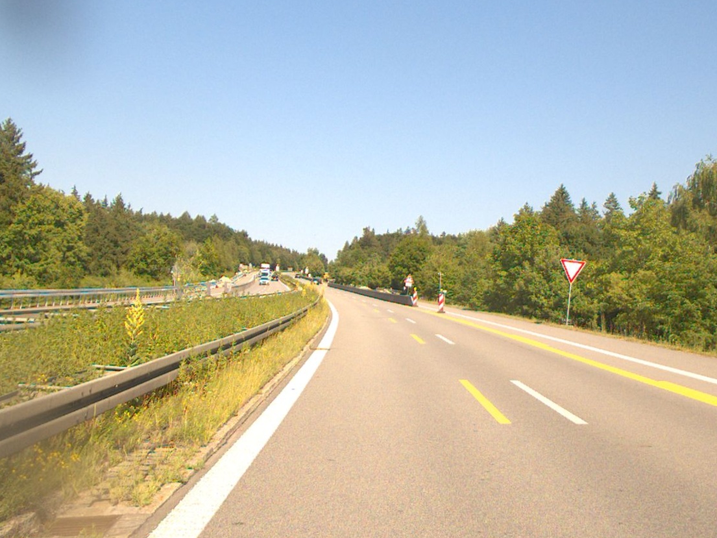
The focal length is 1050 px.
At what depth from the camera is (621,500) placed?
7.40 m

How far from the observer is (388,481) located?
8263mm

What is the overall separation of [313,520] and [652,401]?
27.7ft

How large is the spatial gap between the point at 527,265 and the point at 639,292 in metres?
23.3

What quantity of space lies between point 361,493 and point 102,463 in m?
2.14

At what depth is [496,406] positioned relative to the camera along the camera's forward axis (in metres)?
13.6

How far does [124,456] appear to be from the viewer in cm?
895

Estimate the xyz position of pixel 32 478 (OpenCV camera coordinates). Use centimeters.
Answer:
(-208, 128, 681)

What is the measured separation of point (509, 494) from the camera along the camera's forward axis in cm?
768

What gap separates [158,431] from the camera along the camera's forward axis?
1013 cm

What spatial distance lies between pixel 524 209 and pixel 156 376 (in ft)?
210

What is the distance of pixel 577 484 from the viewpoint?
809 centimetres

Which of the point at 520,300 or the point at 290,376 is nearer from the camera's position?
the point at 290,376

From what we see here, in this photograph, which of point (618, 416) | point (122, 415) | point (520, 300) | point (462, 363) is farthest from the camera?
point (520, 300)

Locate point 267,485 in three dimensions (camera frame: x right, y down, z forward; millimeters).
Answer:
(-700, 1585, 8082)

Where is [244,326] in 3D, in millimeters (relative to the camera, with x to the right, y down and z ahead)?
(-1969, 944, 18188)

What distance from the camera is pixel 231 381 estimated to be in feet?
42.9

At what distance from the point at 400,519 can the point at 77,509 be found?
2.22 m

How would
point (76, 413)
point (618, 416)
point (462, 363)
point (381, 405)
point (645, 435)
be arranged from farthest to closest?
1. point (462, 363)
2. point (381, 405)
3. point (618, 416)
4. point (645, 435)
5. point (76, 413)

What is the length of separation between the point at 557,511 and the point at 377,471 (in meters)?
2.00

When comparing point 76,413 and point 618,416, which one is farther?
point 618,416

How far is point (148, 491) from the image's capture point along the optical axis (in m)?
7.52
